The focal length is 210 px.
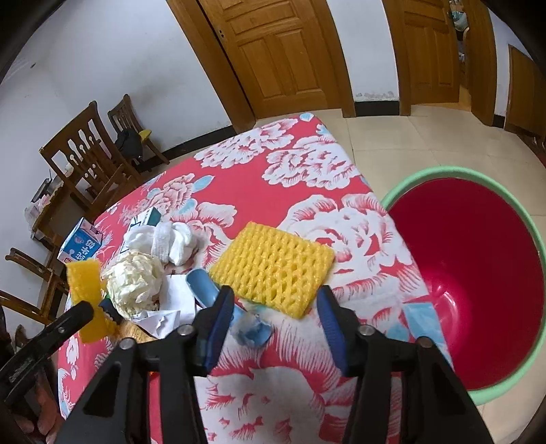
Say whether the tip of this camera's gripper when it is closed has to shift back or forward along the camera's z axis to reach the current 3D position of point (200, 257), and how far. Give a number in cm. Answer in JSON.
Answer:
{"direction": "forward", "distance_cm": 6.2}

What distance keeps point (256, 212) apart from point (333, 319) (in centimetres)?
13.6

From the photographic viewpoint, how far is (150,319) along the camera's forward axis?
133 millimetres

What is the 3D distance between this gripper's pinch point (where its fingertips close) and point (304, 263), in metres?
0.027

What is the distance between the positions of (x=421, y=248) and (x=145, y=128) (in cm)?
232.8

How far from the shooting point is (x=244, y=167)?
0.258 meters

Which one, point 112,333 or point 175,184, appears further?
point 175,184

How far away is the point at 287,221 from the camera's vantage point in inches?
7.09

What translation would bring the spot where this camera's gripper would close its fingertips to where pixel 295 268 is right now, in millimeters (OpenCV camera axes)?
(13, -16, 5)

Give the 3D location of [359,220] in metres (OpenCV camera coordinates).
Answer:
(0.068, -0.013, 0.156)

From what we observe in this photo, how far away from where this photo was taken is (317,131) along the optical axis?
257 millimetres

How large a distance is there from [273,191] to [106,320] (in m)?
0.208

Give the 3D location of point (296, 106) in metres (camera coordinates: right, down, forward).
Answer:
(0.190, -1.123, 1.533)

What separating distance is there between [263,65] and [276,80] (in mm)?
177

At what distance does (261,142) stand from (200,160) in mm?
113

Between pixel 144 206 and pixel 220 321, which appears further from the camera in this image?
pixel 144 206

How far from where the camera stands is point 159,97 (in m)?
1.336

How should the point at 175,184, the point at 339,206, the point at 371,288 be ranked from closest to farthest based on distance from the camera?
the point at 371,288 → the point at 339,206 → the point at 175,184

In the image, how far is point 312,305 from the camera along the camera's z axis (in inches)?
5.12

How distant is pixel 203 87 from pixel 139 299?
68.43 inches

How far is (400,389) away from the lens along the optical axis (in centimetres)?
7.9

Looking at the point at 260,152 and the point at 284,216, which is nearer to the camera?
the point at 284,216

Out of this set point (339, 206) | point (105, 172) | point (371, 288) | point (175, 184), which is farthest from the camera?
point (105, 172)

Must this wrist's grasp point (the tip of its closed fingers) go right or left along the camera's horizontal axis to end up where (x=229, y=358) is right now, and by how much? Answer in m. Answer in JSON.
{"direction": "left", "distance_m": 0.032}

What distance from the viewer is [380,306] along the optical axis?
0.374 ft

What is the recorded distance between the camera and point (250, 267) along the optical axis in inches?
5.63

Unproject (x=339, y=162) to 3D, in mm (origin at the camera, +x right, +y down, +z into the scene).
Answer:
(70, -80, 204)
